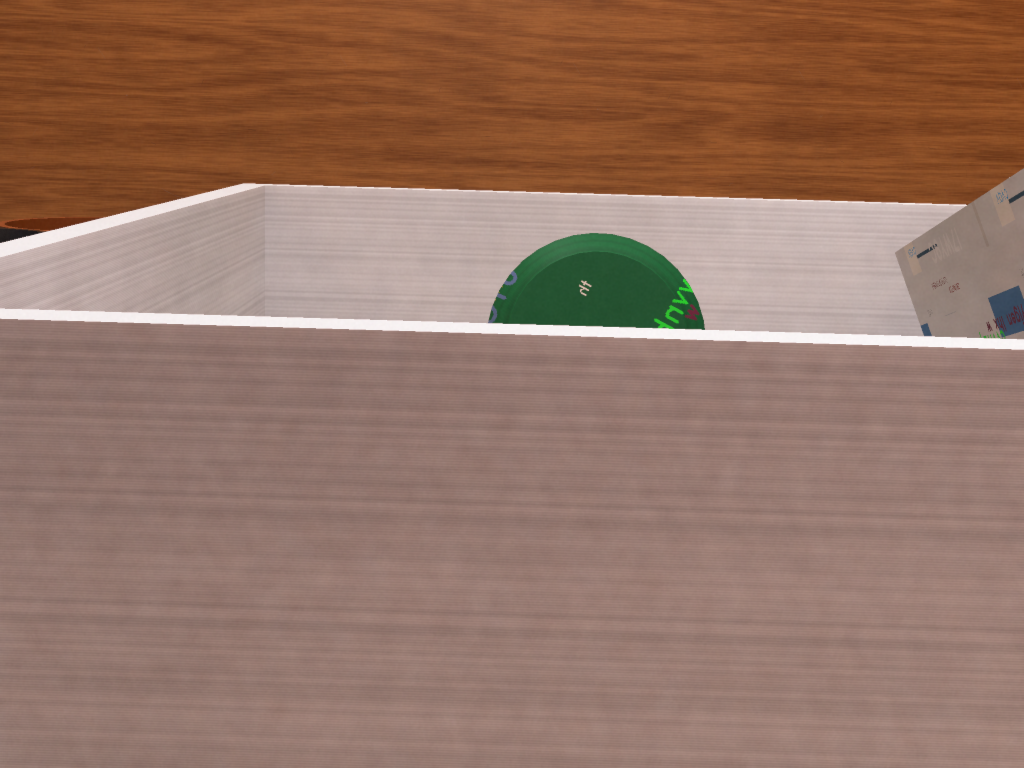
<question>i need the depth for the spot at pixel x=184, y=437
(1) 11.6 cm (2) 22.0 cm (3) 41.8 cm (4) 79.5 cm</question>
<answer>2</answer>
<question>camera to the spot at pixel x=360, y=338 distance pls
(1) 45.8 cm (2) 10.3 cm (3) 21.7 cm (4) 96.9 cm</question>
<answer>3</answer>
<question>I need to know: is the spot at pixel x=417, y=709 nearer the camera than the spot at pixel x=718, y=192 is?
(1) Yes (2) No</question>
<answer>1</answer>
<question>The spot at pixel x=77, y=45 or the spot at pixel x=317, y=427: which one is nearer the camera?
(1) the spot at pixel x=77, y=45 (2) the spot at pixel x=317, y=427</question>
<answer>2</answer>
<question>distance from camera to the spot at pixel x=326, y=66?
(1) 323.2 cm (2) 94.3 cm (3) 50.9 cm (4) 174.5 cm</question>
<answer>2</answer>
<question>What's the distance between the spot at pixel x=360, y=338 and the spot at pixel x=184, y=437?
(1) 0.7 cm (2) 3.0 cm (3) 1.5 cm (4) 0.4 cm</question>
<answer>2</answer>
